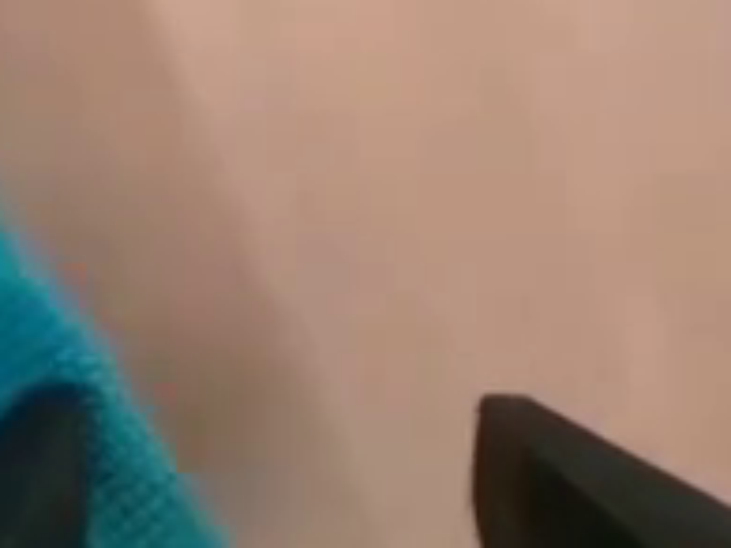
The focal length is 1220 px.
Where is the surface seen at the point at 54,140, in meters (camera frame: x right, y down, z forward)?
(-0.030, -0.013, 0.114)

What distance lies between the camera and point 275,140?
128mm

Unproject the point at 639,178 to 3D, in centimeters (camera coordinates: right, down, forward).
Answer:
(3.3, -1.2, 15.8)

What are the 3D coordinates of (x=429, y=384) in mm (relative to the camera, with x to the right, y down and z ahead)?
(7, 12, 141)

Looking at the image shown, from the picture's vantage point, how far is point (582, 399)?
0.507 feet

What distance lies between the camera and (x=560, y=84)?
0.150m

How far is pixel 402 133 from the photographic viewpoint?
0.137 metres

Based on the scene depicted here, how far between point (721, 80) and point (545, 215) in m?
0.034

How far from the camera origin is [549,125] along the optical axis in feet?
0.489

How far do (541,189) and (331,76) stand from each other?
0.104 ft

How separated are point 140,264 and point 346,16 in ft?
0.117

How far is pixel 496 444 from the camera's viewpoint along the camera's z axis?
102 mm

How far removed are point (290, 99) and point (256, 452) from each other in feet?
0.123

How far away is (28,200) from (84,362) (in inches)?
0.65

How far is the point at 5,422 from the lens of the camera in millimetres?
92

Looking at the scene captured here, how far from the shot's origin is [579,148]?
0.152 meters

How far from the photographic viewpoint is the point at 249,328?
0.419 feet
